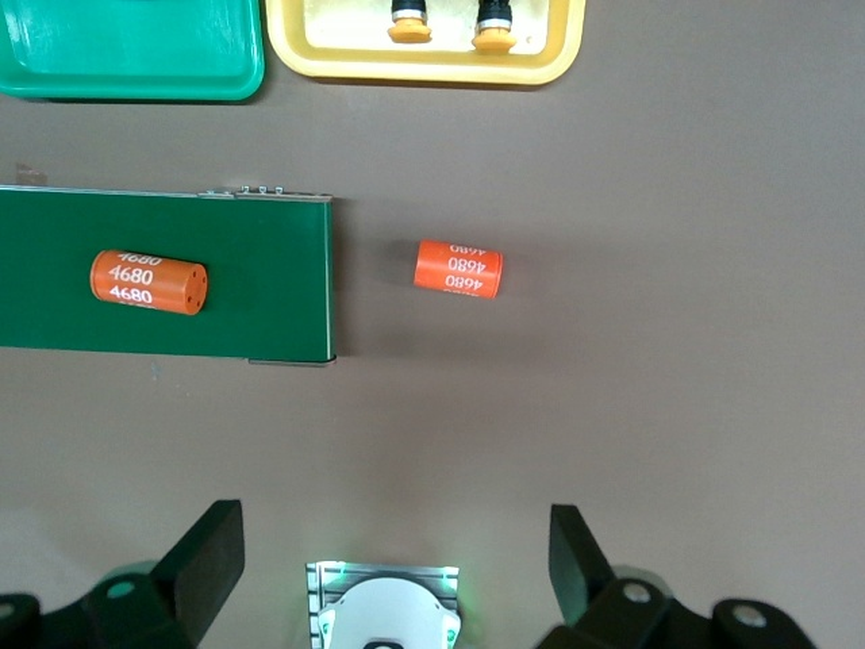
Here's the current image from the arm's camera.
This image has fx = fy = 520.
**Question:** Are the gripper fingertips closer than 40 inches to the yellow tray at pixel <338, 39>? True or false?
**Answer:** True.

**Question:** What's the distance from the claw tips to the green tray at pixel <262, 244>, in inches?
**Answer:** 14.0

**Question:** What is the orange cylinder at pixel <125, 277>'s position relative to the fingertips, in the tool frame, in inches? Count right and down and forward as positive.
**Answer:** [-10.0, -2.7, 11.6]

